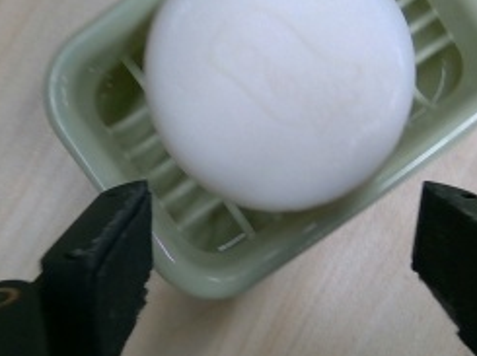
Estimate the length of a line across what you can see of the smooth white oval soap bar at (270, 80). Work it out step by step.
Actual span ≈ 6.3 cm
Edge pixels: (146, 80), (413, 80)
Span in pixels = 413 − 146 = 267 px
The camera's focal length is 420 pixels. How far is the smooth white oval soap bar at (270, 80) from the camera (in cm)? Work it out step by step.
Depth = focal length × actual span ÷ span in pixels = 420 × 6.3 ÷ 267 = 9.9 cm
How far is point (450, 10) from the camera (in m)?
0.129
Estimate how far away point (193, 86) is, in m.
0.098
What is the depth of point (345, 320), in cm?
15.3
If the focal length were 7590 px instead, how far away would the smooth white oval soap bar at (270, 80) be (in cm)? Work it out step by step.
Depth = focal length × actual span ÷ span in pixels = 7590 × 6.3 ÷ 267 = 179.1 cm
